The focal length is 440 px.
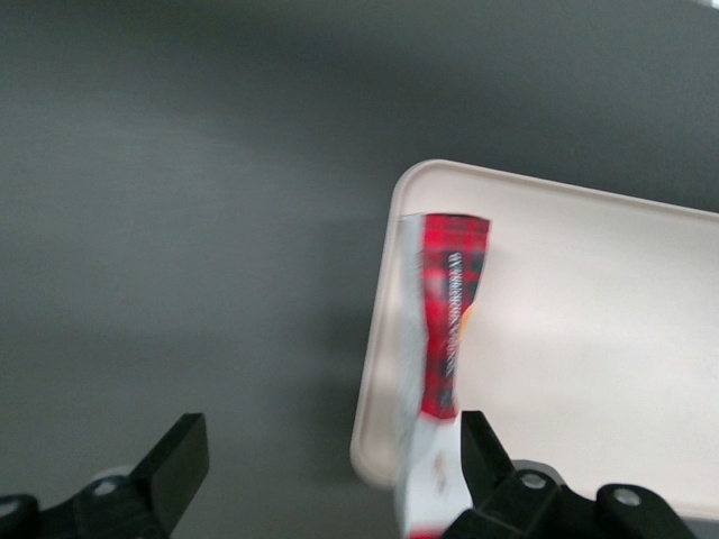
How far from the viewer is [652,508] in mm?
91

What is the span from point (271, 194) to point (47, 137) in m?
0.166

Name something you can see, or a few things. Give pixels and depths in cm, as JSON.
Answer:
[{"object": "box", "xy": [449, 326], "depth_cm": 24.2}, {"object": "tray", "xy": [594, 359], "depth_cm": 37.5}]

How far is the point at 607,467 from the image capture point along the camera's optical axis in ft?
1.261

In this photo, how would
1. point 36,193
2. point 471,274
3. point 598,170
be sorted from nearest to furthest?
point 471,274
point 36,193
point 598,170

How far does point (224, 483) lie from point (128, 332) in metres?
0.143

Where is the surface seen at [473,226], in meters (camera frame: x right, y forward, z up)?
(0.063, 0.246, 0.028)

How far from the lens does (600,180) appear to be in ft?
1.196

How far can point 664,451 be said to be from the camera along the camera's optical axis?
389mm

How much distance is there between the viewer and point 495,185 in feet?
1.158

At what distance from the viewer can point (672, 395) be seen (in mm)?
386

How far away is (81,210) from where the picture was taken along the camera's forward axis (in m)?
0.324

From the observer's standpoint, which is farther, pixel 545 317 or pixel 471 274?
pixel 545 317

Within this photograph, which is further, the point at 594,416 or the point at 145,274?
the point at 594,416

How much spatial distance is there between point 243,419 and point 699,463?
407 mm

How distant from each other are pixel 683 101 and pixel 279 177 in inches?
13.56

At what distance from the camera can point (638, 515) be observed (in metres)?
0.088

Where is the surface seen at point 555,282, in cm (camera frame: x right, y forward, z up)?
(16.2, 36.6, -0.6)
